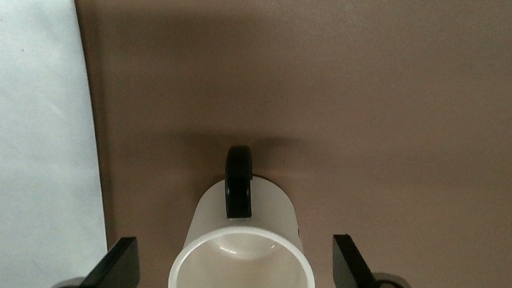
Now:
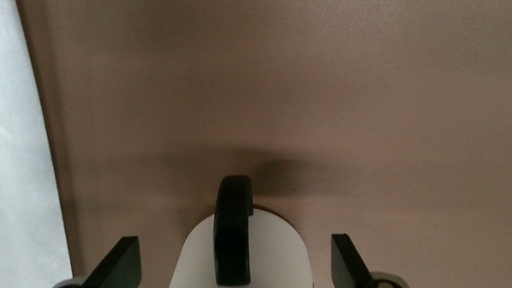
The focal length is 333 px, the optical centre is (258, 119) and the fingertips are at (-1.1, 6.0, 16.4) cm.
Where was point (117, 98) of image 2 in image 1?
[148, 89]
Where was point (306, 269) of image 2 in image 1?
[294, 218]
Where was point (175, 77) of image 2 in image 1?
[192, 75]
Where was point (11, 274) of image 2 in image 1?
[58, 231]
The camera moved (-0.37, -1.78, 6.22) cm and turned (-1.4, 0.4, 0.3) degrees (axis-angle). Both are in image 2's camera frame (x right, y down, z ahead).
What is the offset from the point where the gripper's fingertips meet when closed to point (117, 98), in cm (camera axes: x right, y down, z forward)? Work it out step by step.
Same point in image 1: (148, 89)
Lens distortion: small
Without the rotation = (148, 89) rotated by (1.4, -0.4, -0.3) degrees = (145, 81)
Shift in x = 145 − 117 = 28 px
Pixels from centre = 145 − 258 = -113 px
Depth = (focal length × move right − pixels from centre × move ahead) / shift = (333 × (-0.37) − (-113) × 6.22) / 28 = (-123.21 − (-702.86)) / 28 = 579.65 / 28 = 20.7 cm
Right of the camera = (x − centre x) × depth / focal length = (117 − 258) × 20.7 / 333 = -8.8 cm
Down from the camera = (y − centre y) × depth / focal length = (98 − 119) × 20.7 / 333 = -1.3 cm
From the fingertips = (right, down, depth) − fingertips = (-8.8, -1.3, 20.7) − (-1.1, 6.0, 16.4) = (-7.7, -7.3, 4.3) cm
Is that point where the fingertips would close? no
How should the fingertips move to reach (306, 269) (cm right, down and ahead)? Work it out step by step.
Same point in image 1: (294, 218)
Lens distortion: small
Without the rotation = (294, 218) rotated by (1.4, -0.4, -0.3) degrees = (292, 209)
Shift in y = 209 − 269 = -60 px
Pixels from centre = 209 − 119 = 90 px
Depth = (focal length × move down − pixels from centre × move ahead) / shift = (333 × (-1.78) − 90 × 6.22) / (-60) = (-592.74 − 559.8) / (-60) = -1152.54 / (-60) = 19.2 cm
Right of the camera = (x − centre x) × depth / focal length = (306 − 258) × 19.2 / 333 = 2.8 cm
Down from the camera = (y − centre y) × depth / focal length = (269 − 119) × 19.2 / 333 = 8.6 cm
From the fingertips = (right, down, depth) − fingertips = (2.8, 8.6, 19.2) − (-1.1, 6.0, 16.4) = (3.9, 2.6, 2.8) cm
Is that point where the fingertips would close? no
